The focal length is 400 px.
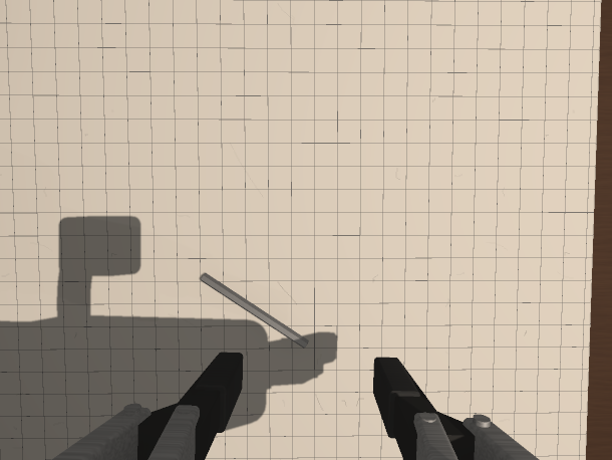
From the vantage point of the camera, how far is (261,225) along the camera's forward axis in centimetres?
21.7

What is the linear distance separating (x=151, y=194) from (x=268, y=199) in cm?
6.3

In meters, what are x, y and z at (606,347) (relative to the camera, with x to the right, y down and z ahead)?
(0.894, 0.348, 1.177)

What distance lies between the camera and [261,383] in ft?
0.726

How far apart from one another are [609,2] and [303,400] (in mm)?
1461

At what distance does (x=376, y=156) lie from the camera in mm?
216

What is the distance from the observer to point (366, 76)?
0.701 ft

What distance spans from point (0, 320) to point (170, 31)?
18.1 cm

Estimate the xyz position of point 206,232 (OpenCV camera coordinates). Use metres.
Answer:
(-0.054, 0.001, 0.218)

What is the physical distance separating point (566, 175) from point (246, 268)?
18.2 centimetres

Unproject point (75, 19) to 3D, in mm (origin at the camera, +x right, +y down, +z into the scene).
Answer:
(-121, -111, 213)

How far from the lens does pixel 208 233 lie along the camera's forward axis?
218 millimetres

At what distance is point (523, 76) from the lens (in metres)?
0.214

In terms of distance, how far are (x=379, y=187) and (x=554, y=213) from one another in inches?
3.81

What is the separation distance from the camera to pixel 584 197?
21.7 cm

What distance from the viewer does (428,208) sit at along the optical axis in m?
0.217

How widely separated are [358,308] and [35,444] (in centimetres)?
19.4

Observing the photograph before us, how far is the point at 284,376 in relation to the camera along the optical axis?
22.1cm
